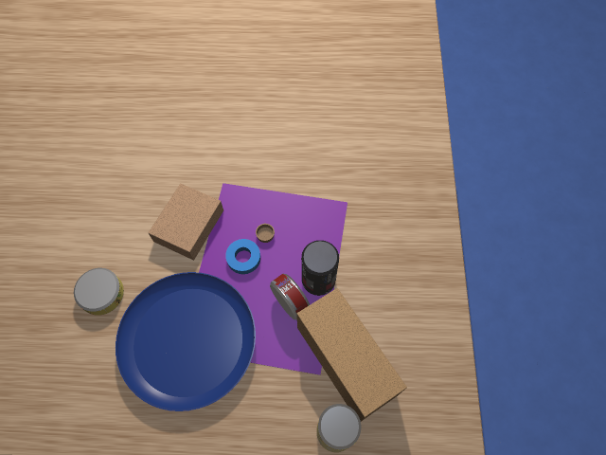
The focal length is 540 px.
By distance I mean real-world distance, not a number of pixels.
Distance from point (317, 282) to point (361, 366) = 167 mm
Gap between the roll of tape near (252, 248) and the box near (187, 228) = 53 mm
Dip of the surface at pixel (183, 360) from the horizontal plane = 0 deg
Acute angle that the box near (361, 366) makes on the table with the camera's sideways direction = 57 deg
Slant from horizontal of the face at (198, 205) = 0 deg
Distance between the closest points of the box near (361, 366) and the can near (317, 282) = 25 mm
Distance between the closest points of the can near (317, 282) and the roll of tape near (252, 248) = 87 mm
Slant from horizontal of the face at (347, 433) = 0 deg
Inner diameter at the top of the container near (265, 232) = 33 mm
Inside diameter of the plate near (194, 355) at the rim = 247 mm
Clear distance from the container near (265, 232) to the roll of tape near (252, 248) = 13 mm
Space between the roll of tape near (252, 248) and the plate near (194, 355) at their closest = 32 mm
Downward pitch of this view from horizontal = 65 deg
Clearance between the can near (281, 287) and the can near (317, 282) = 21 mm
